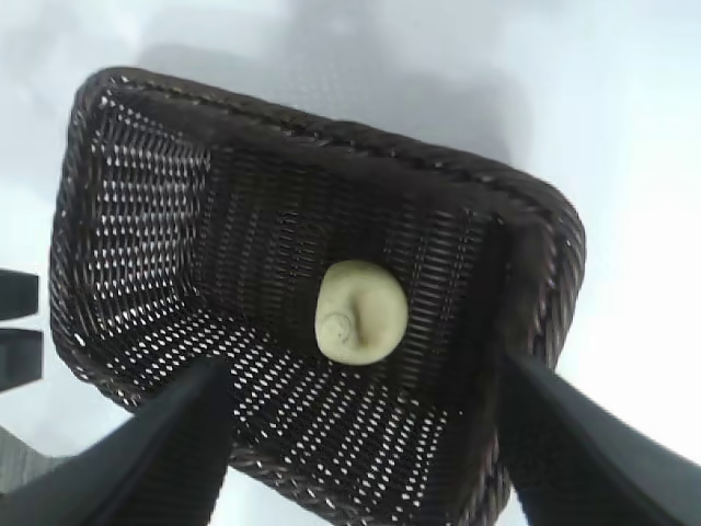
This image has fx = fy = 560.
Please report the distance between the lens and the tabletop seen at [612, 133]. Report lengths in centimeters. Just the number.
28.9
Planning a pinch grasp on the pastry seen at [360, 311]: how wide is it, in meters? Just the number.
0.057
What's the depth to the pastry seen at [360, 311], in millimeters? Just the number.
338
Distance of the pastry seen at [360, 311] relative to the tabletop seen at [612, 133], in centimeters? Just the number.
16.8
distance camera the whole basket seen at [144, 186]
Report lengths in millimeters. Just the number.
352
